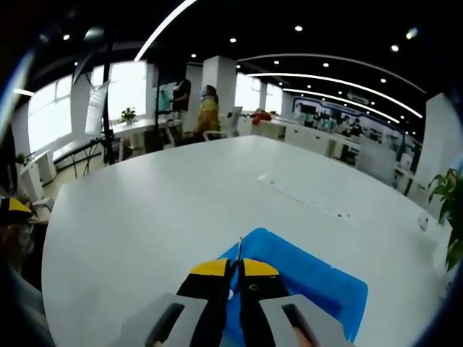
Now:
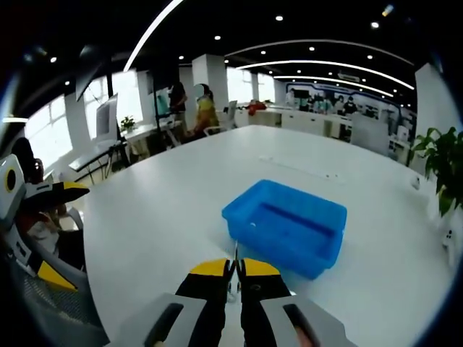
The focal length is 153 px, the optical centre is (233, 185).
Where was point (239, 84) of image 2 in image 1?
[247, 92]
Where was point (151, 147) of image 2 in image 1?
[148, 142]
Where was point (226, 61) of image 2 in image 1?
[238, 66]
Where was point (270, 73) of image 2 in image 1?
[280, 84]
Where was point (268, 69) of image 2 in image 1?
[279, 81]
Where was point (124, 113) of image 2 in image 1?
[126, 104]
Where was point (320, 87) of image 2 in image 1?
[328, 105]
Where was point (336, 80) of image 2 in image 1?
[345, 100]
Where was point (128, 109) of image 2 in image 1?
[132, 100]
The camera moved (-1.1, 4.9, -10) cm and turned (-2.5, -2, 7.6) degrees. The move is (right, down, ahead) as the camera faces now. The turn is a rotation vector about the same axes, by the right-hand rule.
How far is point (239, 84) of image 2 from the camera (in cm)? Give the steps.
In image 1: (247, 92)
Lens distortion: too large to triangulate
Depth by eye ≈ 475.3 cm
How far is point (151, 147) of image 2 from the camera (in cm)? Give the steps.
In image 1: (148, 142)
Lens distortion: too large to triangulate
Depth by eye ≈ 233.9 cm
